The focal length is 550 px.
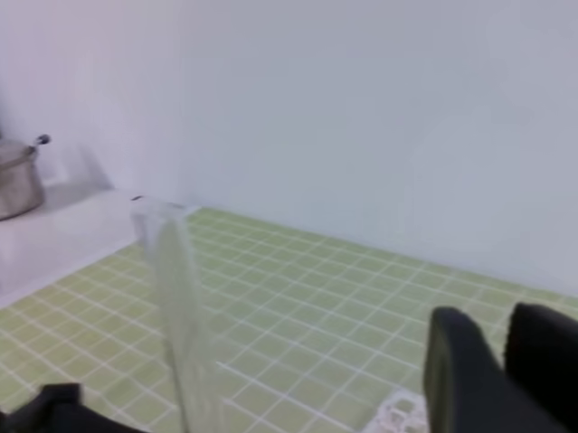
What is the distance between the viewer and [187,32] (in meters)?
1.002

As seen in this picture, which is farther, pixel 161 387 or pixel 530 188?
pixel 530 188

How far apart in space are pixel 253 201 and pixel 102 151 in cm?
51.1

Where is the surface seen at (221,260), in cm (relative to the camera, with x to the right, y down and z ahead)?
(-11.4, 7.4, 91.9)

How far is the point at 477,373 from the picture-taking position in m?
0.087

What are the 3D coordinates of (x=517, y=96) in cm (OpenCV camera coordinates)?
(27.4, -14.4, 67.5)

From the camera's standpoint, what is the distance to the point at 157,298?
2.692 feet

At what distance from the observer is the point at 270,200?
1.031m

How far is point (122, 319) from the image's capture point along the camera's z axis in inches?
30.86

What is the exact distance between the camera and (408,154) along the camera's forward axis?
2.631 feet

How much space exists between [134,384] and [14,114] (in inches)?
48.92

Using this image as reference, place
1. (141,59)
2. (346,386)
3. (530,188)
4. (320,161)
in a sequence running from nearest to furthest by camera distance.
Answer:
(346,386) < (530,188) < (320,161) < (141,59)

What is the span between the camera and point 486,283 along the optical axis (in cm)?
77.2

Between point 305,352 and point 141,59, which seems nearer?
point 305,352

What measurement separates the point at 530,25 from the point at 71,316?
71.5 centimetres

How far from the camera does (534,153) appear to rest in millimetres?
687

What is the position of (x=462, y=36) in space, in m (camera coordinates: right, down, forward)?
(0.212, -0.220, 0.690)

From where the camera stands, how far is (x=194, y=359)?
67.5 centimetres

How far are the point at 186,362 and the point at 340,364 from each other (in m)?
0.190

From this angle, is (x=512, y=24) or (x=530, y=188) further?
(x=530, y=188)

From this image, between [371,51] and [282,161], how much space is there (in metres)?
0.266

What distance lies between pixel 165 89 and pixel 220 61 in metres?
0.181

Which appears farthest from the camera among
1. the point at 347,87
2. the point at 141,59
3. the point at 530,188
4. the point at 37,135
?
the point at 37,135
